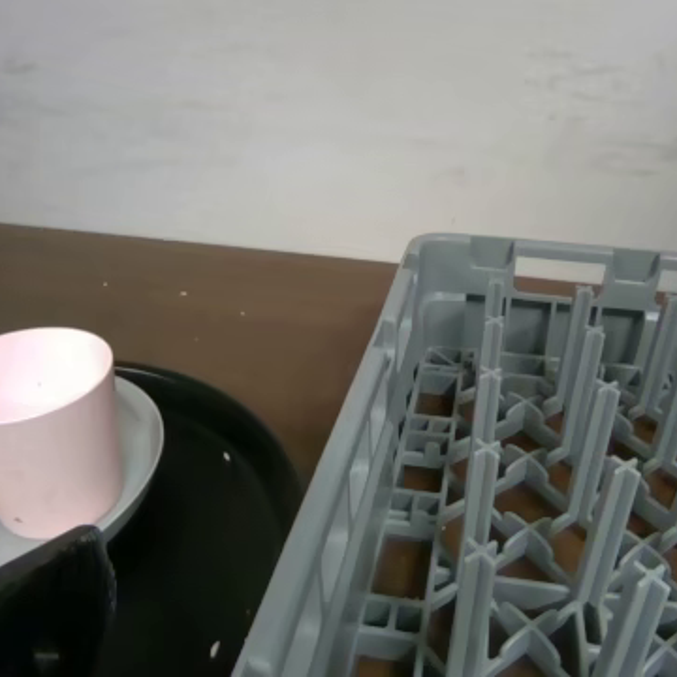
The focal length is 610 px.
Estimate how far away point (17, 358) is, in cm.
30.4
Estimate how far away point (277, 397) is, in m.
0.438
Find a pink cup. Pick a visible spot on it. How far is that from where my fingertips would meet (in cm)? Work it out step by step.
Where the fingertips would meet: pixel (397, 560), depth ≈ 9.5 cm
Pink cup: pixel (21, 393), depth ≈ 30.3 cm
Forward = object depth − fingertip depth = 30.3 − 9.5 = 20.8 cm
Right of the fingertips ≈ -18.8 cm
Down from the fingertips ≈ -0.6 cm
Total distance = √(forward² + right² + down²) = √(20.8² + (-18.8)² + (-0.6)²) = 28.0 cm
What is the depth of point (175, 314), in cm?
54.1
